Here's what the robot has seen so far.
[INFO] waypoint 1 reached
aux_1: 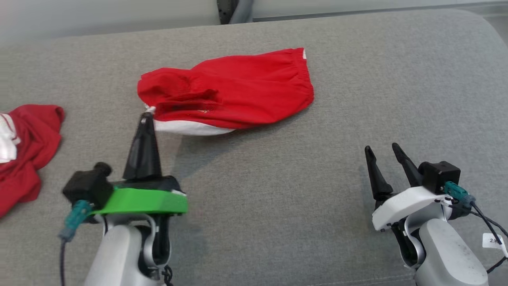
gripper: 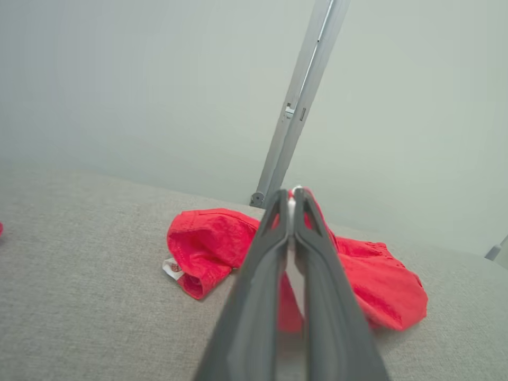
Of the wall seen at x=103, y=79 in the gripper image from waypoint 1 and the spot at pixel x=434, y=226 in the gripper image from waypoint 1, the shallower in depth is the wall seen at x=103, y=79 in the gripper image from waypoint 1.
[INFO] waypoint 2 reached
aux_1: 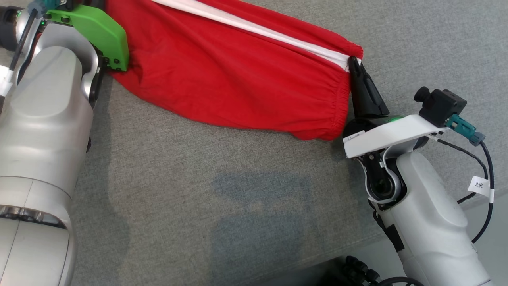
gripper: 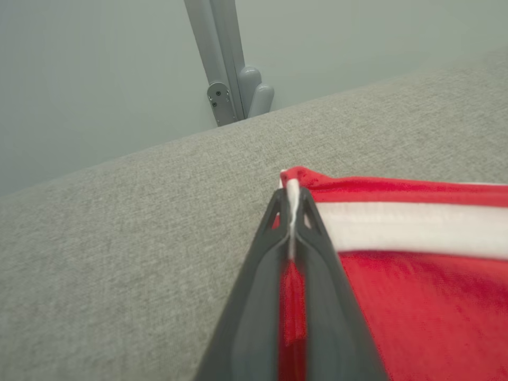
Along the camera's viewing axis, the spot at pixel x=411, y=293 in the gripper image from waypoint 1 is 26 cm out.
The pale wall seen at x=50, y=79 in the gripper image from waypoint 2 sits 36 cm from the camera.
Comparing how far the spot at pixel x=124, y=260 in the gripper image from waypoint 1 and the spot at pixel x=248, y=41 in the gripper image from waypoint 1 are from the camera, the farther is the spot at pixel x=248, y=41 in the gripper image from waypoint 1.
